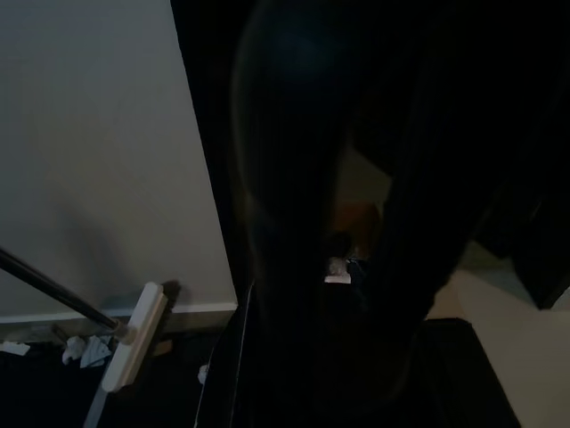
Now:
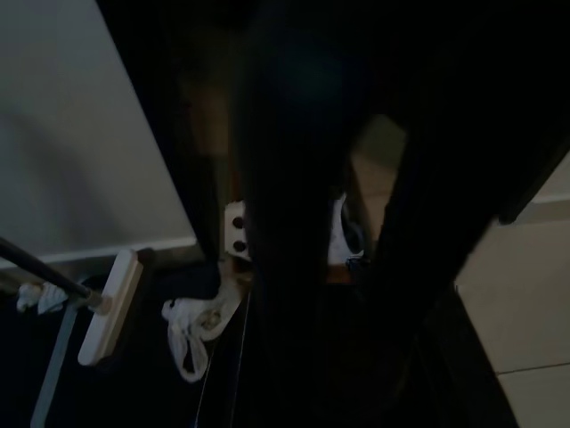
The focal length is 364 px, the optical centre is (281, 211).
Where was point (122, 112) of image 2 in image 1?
[191, 188]
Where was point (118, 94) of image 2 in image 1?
[190, 173]
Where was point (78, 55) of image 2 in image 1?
[165, 142]
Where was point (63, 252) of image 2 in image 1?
[113, 308]
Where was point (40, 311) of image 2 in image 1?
[82, 365]
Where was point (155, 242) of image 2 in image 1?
[198, 305]
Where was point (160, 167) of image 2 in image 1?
[215, 236]
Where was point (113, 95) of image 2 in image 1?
[186, 174]
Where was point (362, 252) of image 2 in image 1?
hidden
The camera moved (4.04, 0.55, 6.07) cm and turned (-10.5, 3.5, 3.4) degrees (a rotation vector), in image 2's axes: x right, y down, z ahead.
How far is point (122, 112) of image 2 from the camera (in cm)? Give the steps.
In image 1: (191, 188)
Lens distortion: small
Corrected for the turn = (191, 188) rotated by (10.5, -3.5, -3.4) degrees = (161, 125)
Shift in x = 161 − 122 = 39 px
Pixels from centre = 161 − 281 = -120 px
Depth = (focal length × move right − pixels from centre × move ahead) / shift = (364 × 4.04 − (-120) × 6.07) / 39 = (1470.56 − (-728.4)) / 39 = 2198.96 / 39 = 56.4 cm
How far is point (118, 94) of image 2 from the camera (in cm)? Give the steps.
In image 1: (190, 173)
Lens distortion: small
Corrected for the turn = (190, 173) rotated by (10.5, -3.5, -3.4) degrees = (158, 109)
Shift in x = 158 − 118 = 40 px
Pixels from centre = 158 − 281 = -123 px
Depth = (focal length × move right − pixels from centre × move ahead) / shift = (364 × 4.04 − (-123) × 6.07) / 40 = (1470.56 − (-746.61)) / 40 = 2217.17 / 40 = 55.4 cm
